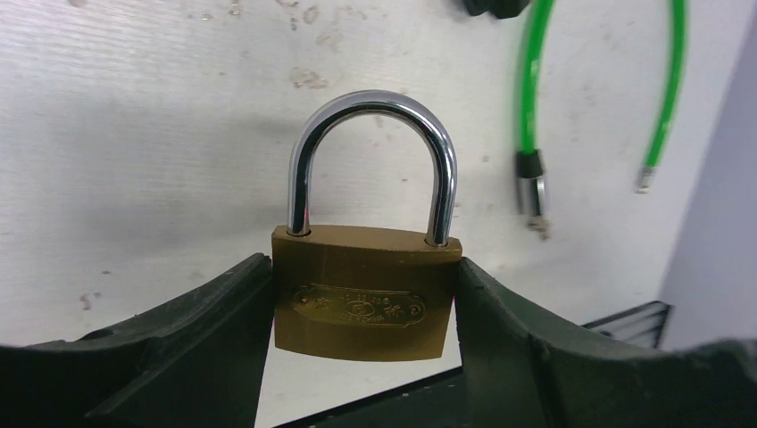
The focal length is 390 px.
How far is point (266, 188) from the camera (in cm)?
21.3
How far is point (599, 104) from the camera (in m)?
0.37
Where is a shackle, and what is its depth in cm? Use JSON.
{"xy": [361, 102], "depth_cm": 11.9}
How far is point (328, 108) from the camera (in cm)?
12.0
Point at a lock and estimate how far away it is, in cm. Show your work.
Location: (366, 278)
Edge pixels: (366, 91), (366, 360)
Size in pixels = 360 − 91 = 269 px
Physical size ≈ 9.6 cm
Depth = focal length × physical size ÷ size in pixels = 390 × 9.6 ÷ 269 = 13.9 cm
